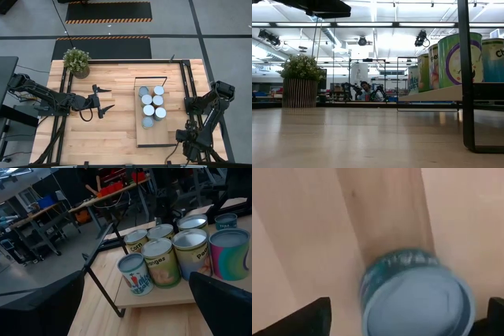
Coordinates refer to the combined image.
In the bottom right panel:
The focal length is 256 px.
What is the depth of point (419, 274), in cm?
12.5
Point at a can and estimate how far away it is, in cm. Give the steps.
Location: (414, 312)
Edges: (362, 311), (473, 304)
Apparent size = sqrt((473 - 362)**2 + (311 - 304)**2) = 111 px
True size ~ 6.0 cm
Distance = focal length * true size / apparent size = 256 * 6.0 / 111 = 13.8 cm
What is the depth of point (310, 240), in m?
0.138
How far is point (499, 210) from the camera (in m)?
0.153
